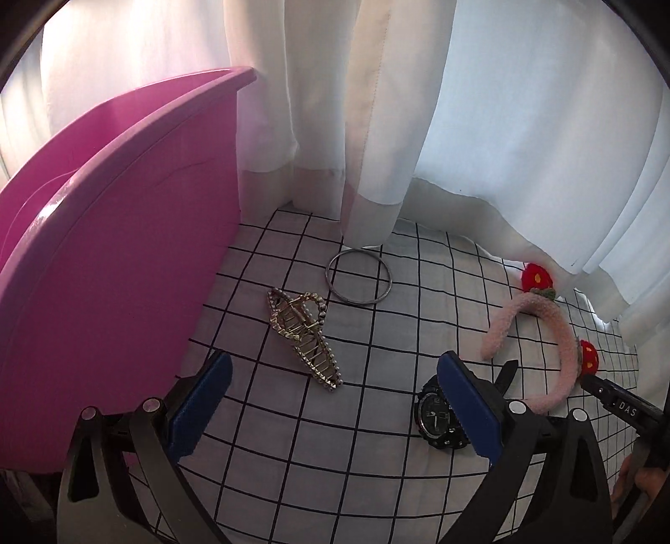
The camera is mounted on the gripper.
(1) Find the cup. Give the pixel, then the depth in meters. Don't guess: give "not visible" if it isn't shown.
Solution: not visible
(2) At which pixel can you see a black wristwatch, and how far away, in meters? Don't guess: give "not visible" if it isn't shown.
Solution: (435, 414), 0.176 metres
